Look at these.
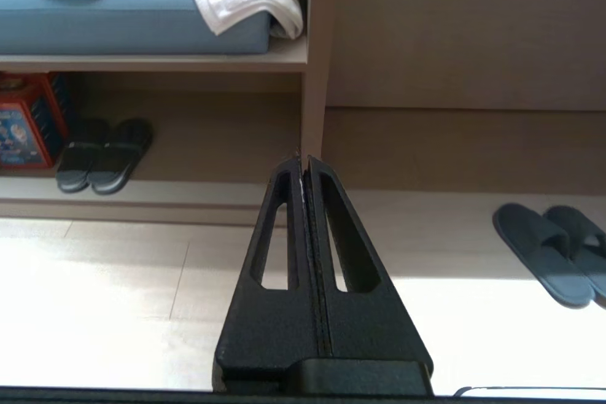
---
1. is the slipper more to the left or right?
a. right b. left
a
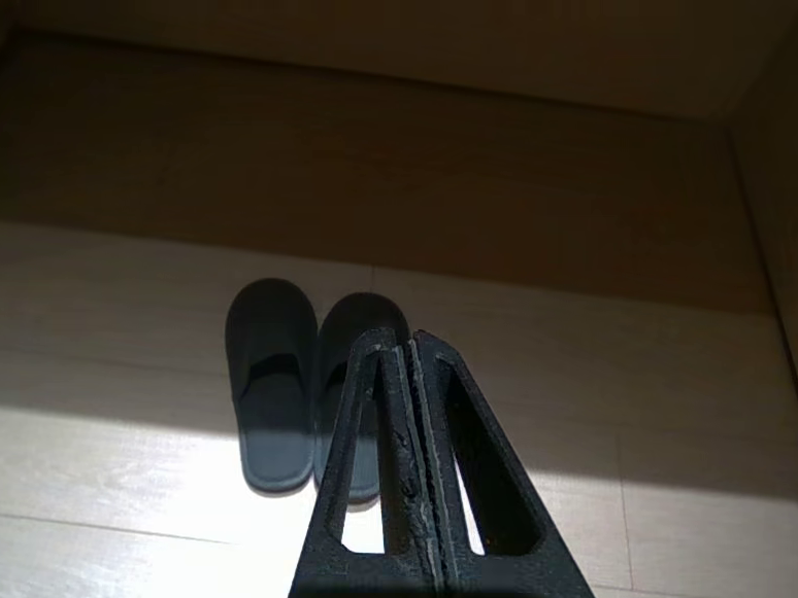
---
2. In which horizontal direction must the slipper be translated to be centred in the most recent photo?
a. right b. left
a
